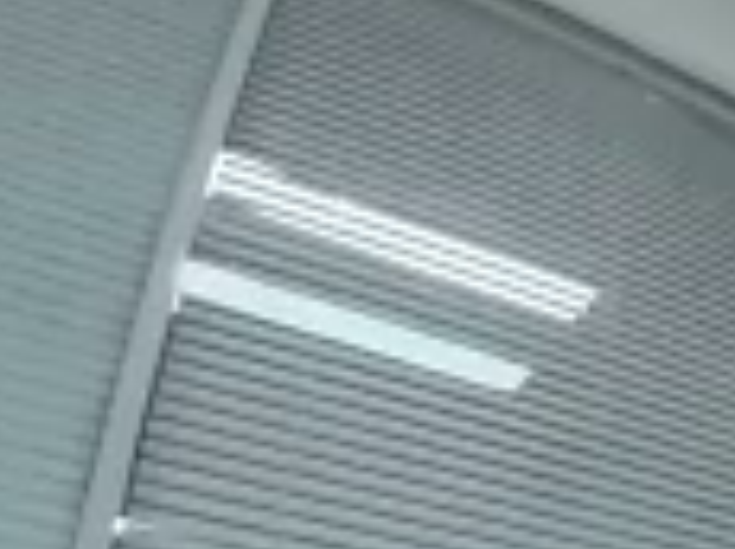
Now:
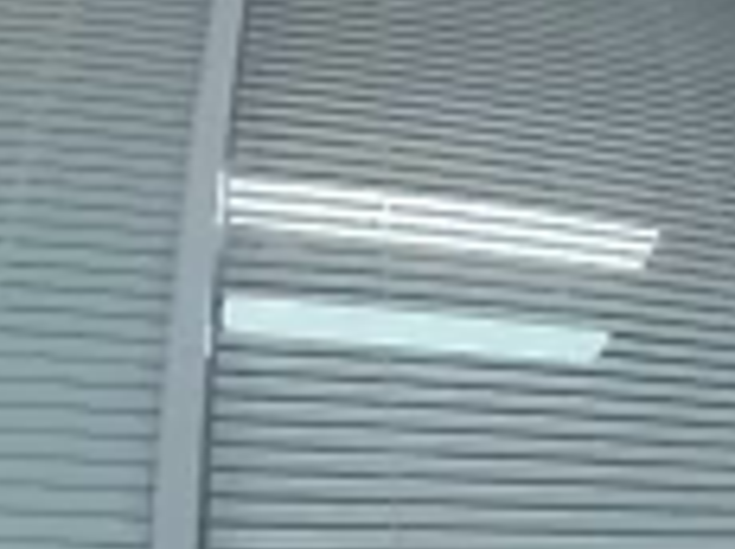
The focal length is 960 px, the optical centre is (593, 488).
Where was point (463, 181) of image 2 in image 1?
[403, 260]
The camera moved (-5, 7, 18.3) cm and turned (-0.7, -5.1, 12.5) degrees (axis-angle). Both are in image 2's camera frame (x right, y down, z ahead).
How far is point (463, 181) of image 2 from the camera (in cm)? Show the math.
Same point in image 1: (403, 260)
Lens distortion: too large to triangulate
Depth ~ 94.2 cm
